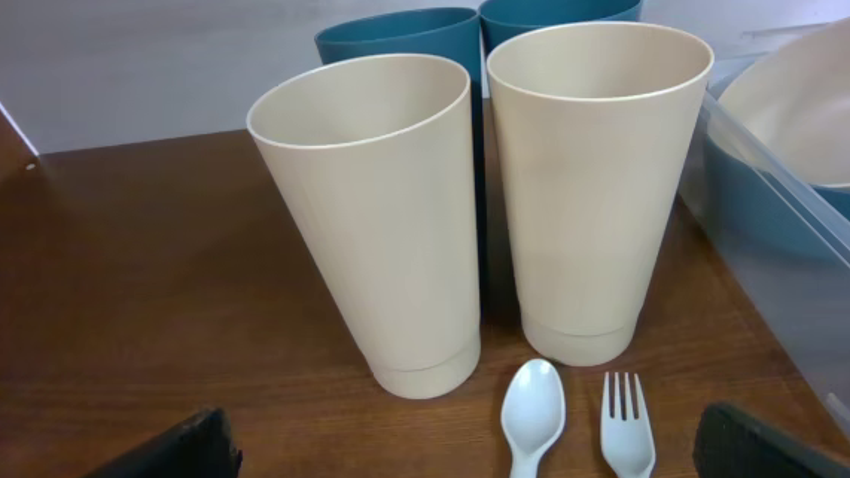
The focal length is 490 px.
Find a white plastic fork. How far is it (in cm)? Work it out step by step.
Location: (625, 429)
Opposite edges: (602, 449), (654, 449)
Size in pixels = 654 − 602 = 52 px
True size ≈ 2.5 cm
Distance from the camera = focal length × true size / size in pixels = 490 × 2.5 / 52 = 23.6 cm
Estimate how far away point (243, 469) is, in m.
0.26
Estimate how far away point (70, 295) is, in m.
0.39
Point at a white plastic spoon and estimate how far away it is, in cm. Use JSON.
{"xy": [533, 407], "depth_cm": 25.7}
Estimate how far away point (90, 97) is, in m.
0.58
